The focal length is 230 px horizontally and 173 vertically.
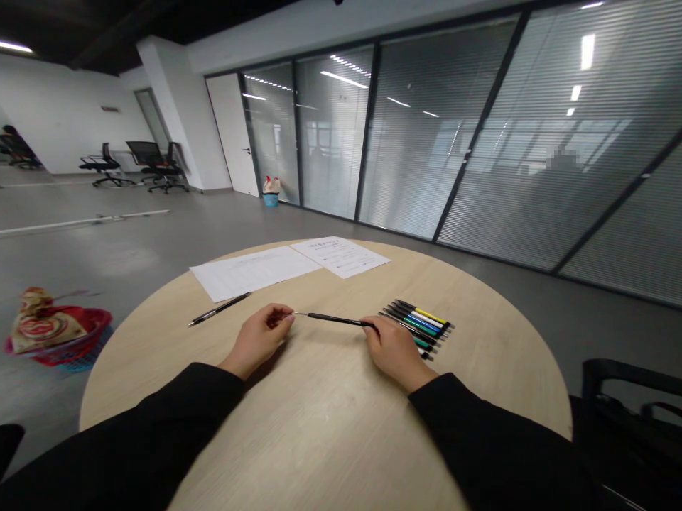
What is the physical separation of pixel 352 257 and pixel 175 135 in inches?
207.94

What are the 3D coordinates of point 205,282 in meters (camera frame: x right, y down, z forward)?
(-0.339, 0.090, 0.582)

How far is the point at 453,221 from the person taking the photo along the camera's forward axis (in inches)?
112.82

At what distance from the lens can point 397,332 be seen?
0.346 m

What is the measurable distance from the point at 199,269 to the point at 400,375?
599mm

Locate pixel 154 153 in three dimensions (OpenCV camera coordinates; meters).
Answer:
(-3.838, -2.796, 4.837)

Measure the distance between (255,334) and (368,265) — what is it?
430mm

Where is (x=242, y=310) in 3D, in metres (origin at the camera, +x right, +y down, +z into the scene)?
(-0.211, 0.157, 0.497)

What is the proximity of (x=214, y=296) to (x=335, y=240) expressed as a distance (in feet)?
1.617

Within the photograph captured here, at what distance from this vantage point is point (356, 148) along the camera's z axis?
2.755m

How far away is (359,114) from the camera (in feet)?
7.948

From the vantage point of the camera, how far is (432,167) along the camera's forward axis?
628.2 cm

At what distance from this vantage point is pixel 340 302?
1.759ft

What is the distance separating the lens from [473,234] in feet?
9.146

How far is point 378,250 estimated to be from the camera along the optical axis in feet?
2.657

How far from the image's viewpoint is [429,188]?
550.6cm
